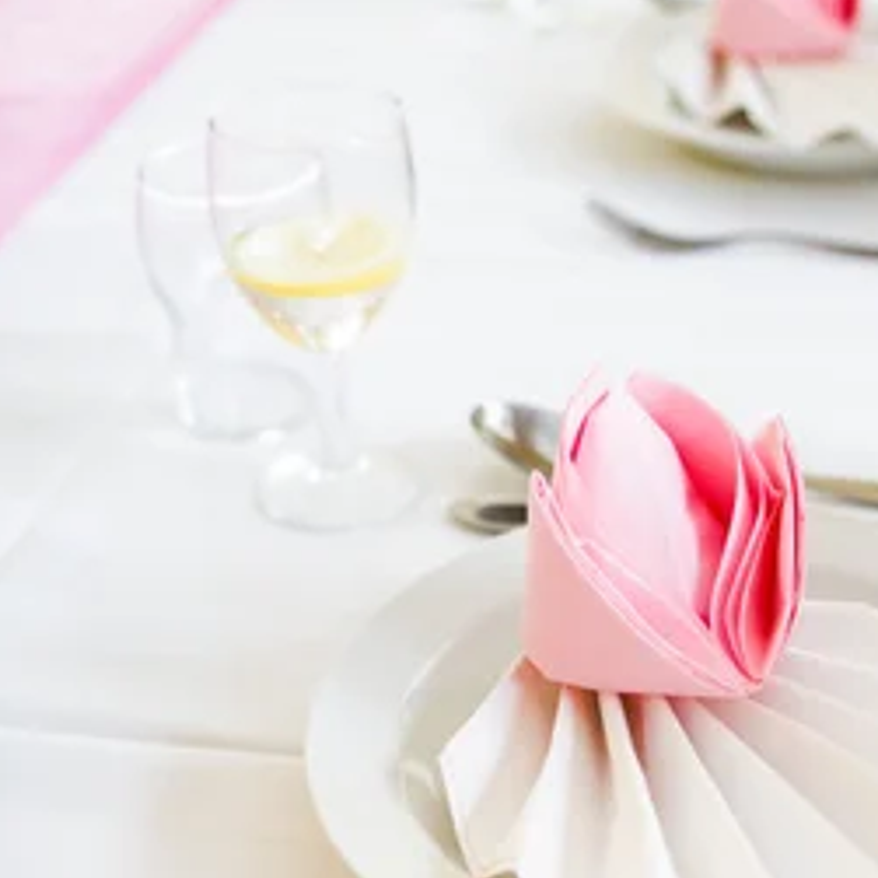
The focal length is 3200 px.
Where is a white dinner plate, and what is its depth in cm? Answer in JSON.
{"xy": [484, 634], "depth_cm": 92.7}
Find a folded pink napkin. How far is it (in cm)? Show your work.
Pixel: (662, 547)
Edge pixels: (655, 694), (669, 383)
Size in pixels = √((669 − 655)² + (694 − 383)²) = 311 px
Actual size ≈ 8.5 cm
Depth = focal length × actual size ÷ size in pixels = 3200 × 8.5 ÷ 311 = 87.5 cm
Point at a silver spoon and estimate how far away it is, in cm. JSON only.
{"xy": [519, 515], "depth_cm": 101.8}
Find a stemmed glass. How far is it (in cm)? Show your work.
Pixel: (320, 267)
Edge pixels: (306, 89), (337, 526)
Size in pixels = √((337 − 306)² + (526 − 89)²) = 438 px
Actual size ≈ 14.3 cm
Depth = focal length × actual size ÷ size in pixels = 3200 × 14.3 ÷ 438 = 104.5 cm
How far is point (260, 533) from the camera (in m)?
1.02
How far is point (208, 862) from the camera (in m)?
0.87
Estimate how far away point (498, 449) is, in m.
1.04
